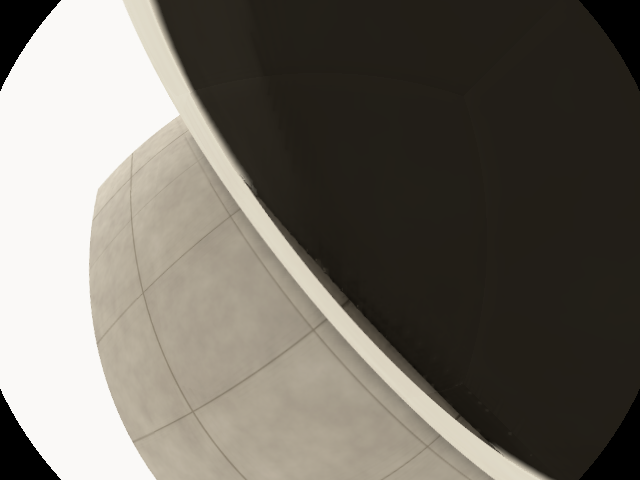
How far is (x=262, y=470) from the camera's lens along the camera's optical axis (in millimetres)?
338

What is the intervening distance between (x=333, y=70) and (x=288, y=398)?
2.089 ft

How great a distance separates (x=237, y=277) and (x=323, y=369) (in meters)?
0.376

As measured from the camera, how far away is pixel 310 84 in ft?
0.377

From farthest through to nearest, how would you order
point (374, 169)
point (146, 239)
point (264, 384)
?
point (146, 239) → point (264, 384) → point (374, 169)

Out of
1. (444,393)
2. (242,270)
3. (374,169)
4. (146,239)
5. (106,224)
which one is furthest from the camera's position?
(106,224)

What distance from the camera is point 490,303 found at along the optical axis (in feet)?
0.337

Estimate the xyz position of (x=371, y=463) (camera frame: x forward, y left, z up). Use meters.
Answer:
(0.333, -0.139, -0.605)

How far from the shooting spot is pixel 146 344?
21.21 inches

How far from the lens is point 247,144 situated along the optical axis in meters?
0.371

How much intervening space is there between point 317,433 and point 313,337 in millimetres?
283

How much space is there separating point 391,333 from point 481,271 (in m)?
0.362

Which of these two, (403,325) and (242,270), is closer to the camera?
(403,325)

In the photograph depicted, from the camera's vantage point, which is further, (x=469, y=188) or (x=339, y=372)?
(x=339, y=372)

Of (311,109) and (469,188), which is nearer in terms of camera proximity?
(469,188)

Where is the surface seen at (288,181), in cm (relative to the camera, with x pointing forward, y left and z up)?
(31.0, 4.7, 8.8)

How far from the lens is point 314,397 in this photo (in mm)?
450

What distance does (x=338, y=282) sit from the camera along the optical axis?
52.8cm

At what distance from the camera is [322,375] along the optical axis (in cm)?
47.7

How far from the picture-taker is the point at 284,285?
23.68 inches

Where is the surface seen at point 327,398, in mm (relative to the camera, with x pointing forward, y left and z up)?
(446, -19, -411)

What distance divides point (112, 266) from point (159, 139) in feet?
3.520
